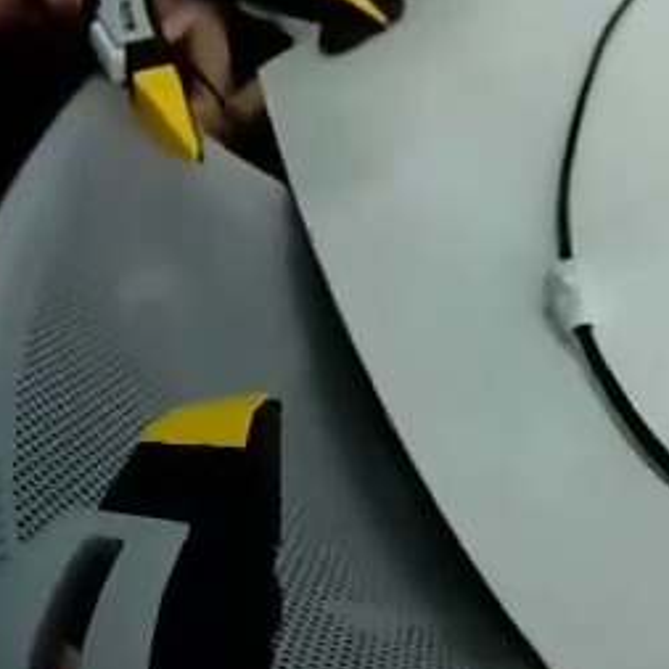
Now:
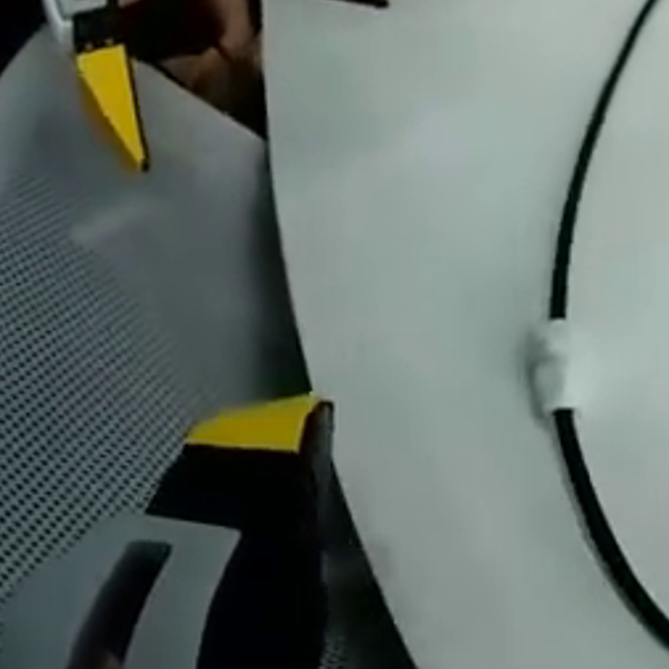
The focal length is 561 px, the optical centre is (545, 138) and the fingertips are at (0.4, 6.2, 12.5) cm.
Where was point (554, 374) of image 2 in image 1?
[570, 300]
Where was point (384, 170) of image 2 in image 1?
[390, 197]
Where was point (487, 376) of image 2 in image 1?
[513, 318]
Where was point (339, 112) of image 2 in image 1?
[345, 146]
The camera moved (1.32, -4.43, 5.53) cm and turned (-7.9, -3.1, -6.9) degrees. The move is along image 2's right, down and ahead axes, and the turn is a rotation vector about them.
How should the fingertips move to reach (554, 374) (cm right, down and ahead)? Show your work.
Match in image 1: (570, 300)
Lens distortion: noticeable, but triangulation still works here
With the camera's turn undone = (570, 300) rotated by (7.9, 3.1, 6.9) degrees = (585, 223)
Shift in y = 223 - 374 = -151 px
Pixels from centre = 223 - 138 = 85 px
Depth = (focal length * move down - pixels from centre * move ahead) / shift = (561 * (-4.43) - 85 * 5.53) / (-151) = (-2485.23 - 470.05) / (-151) = -2955.28 / (-151) = 19.6 cm
Right of the camera: about 0.3 cm
Down from the camera: about 8.8 cm
Offset = (right, down, depth) - fingertips = (0.3, 8.8, 19.6) - (0.4, 6.2, 12.5) = (-0.1, 2.6, 7.1) cm
Would closing now pinch that exact spot? no
